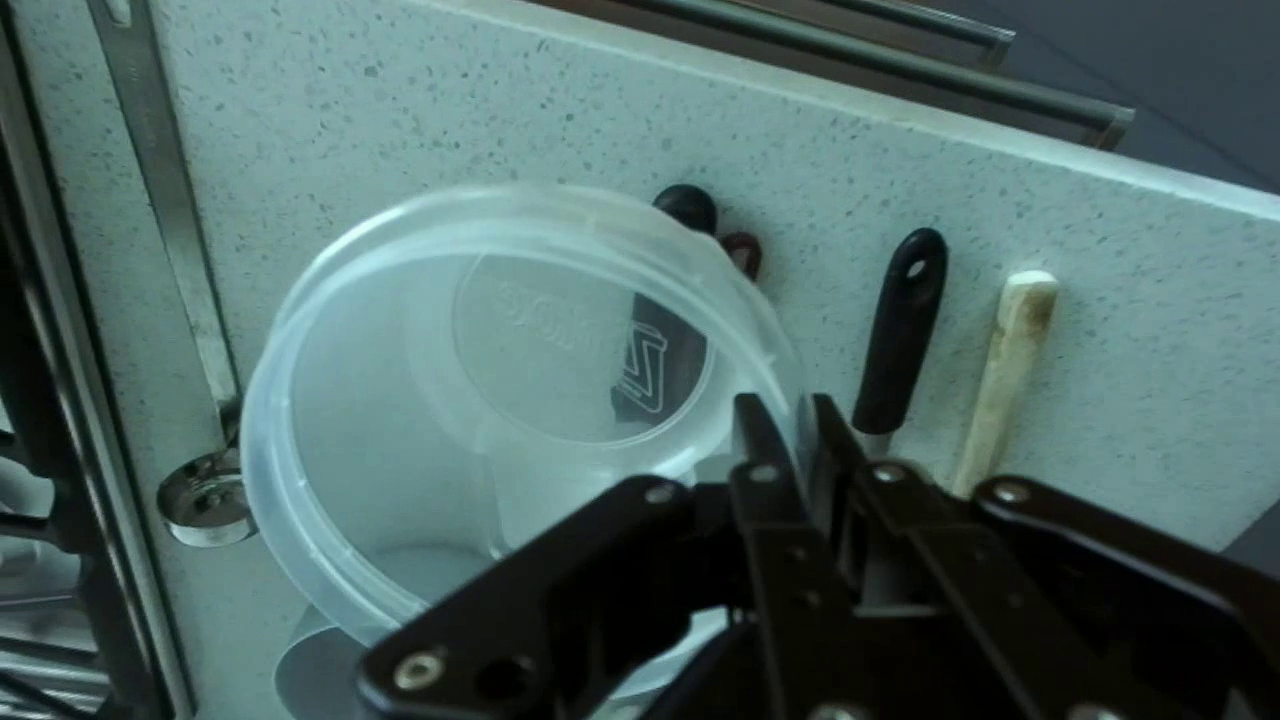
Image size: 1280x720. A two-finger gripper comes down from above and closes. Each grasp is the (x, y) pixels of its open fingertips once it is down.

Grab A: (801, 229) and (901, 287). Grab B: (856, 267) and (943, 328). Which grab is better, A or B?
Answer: B

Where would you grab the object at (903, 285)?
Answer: [[844, 337], [939, 334]]

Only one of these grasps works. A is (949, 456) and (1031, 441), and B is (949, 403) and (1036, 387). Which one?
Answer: B

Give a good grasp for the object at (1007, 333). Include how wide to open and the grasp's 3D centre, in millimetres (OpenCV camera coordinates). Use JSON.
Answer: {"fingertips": [[956, 375], [1043, 372]], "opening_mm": 43, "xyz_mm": [177, 6, 368]}

